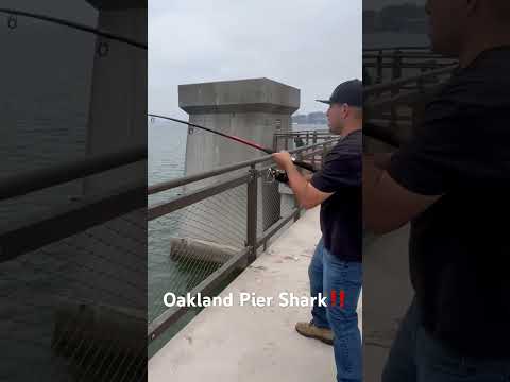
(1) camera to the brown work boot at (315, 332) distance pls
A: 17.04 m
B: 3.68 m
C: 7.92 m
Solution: B
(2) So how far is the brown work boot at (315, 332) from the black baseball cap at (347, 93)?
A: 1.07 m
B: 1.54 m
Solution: B
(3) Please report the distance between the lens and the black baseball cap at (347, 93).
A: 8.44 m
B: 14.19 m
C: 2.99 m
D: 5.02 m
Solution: C
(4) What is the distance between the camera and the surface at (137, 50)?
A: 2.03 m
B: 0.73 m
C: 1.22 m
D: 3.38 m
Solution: A
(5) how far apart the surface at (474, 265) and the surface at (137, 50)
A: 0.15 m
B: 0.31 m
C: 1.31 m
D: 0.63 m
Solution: C
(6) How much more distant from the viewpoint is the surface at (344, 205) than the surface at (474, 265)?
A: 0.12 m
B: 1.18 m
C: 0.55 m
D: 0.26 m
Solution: B
